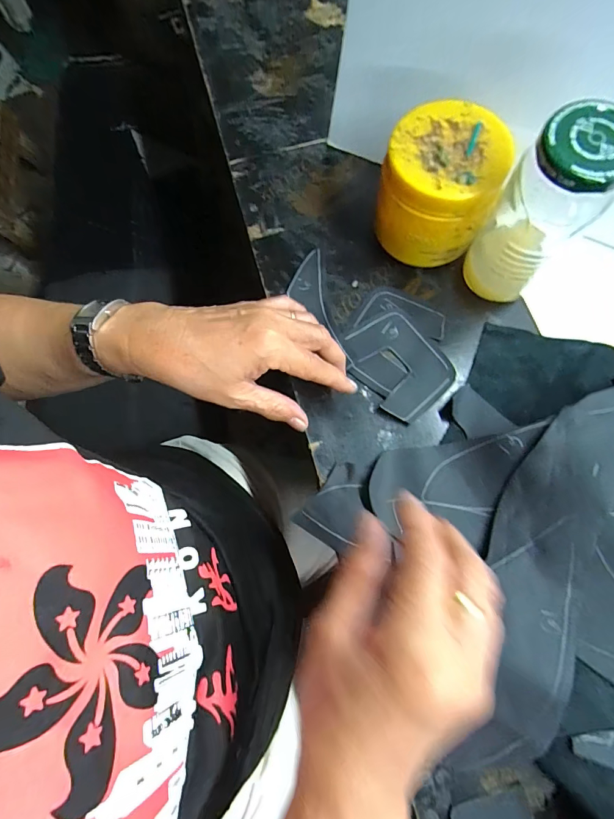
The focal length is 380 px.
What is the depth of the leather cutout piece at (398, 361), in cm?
33.7
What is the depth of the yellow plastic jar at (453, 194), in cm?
32.4
